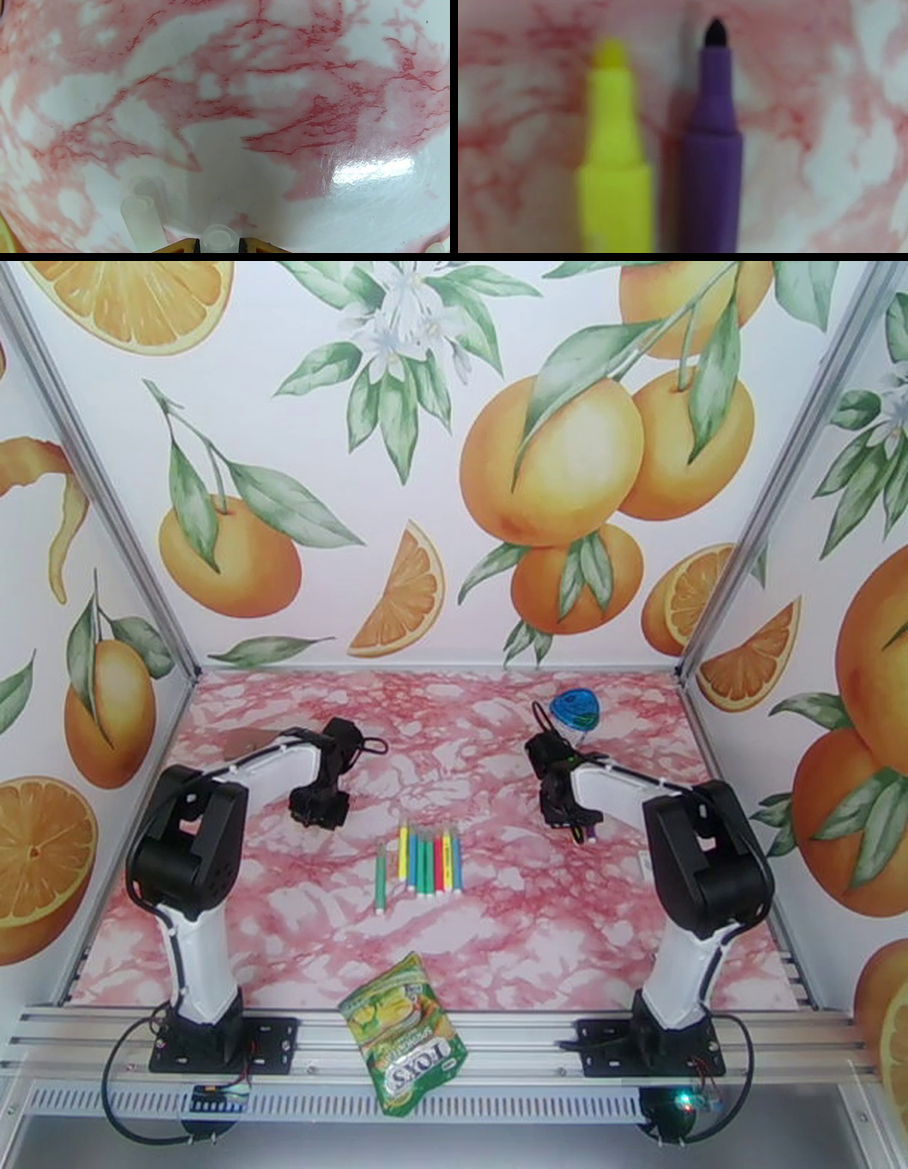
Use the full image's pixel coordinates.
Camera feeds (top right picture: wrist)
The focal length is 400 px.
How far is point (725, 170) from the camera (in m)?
0.086
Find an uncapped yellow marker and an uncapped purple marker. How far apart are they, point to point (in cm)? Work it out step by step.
Uncapped yellow marker: at (615, 185), depth ≈ 7.6 cm
Uncapped purple marker: at (710, 172), depth ≈ 8.6 cm
Gap in the image plane ≈ 2.1 cm
Depth gap = 8.6 - 7.6 = 1.0 cm
Distance = sqrt(gap in the image plane^2 + depth gap^2) = sqrt(2.1^2 + 1.0^2) = 2.3 cm
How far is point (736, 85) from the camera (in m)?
0.099
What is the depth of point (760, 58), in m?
0.101
